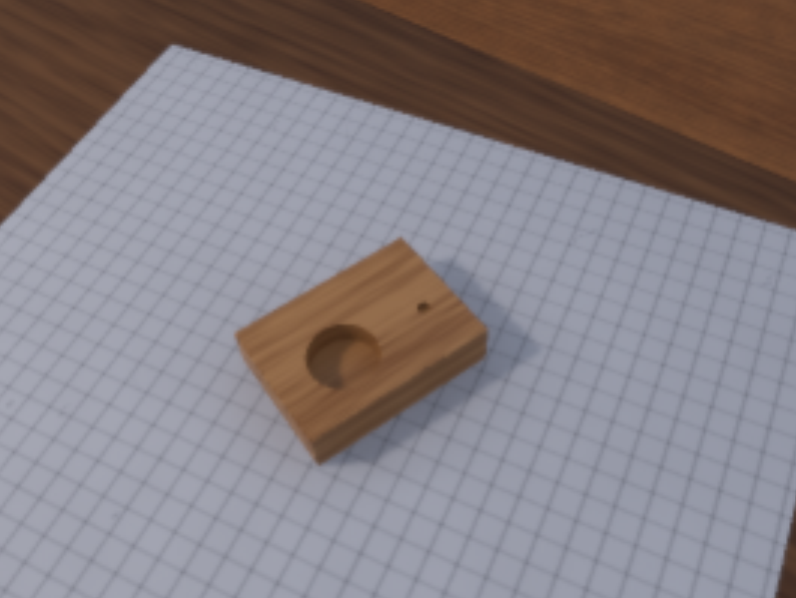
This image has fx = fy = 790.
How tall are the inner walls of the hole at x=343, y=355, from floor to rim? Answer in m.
0.01
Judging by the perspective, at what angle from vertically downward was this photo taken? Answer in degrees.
35
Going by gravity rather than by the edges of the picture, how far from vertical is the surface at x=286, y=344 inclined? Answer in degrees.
90
